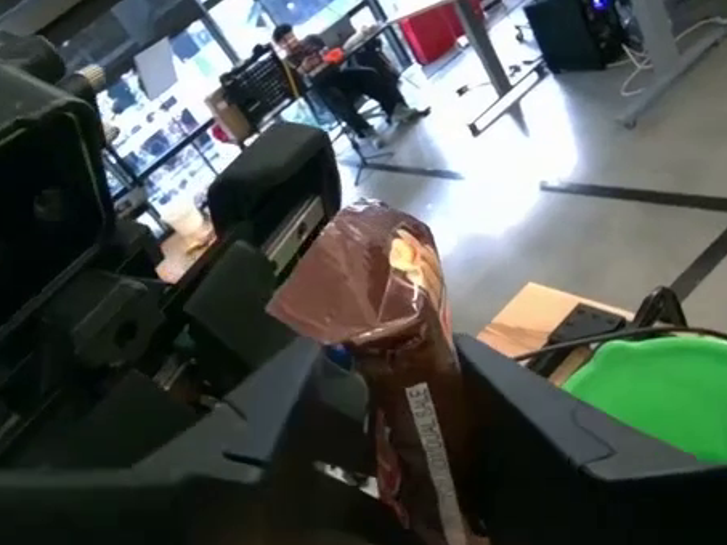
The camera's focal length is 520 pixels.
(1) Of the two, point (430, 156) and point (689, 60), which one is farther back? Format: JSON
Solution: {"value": "point (430, 156)"}
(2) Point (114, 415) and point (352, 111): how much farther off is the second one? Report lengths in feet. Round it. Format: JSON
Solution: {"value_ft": 14}
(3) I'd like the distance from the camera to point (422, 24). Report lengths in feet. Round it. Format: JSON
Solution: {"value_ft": 14}
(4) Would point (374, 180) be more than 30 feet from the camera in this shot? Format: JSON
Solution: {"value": false}
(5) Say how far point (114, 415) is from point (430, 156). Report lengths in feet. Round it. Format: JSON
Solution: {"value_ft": 13}
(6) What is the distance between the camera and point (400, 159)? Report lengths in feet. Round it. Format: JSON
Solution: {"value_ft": 13}
